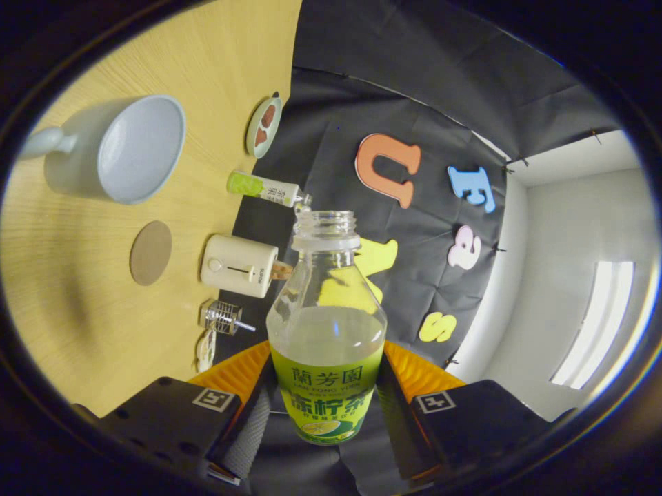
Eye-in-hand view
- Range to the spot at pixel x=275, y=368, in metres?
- 0.107 metres.
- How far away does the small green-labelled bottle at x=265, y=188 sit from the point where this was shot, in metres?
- 0.479 metres.
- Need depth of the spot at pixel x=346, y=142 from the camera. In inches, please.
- 29.5 inches.
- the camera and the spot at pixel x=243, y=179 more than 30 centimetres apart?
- Yes.
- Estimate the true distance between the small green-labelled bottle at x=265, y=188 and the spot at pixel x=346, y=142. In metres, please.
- 0.451 metres.
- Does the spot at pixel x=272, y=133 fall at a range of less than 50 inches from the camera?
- Yes.
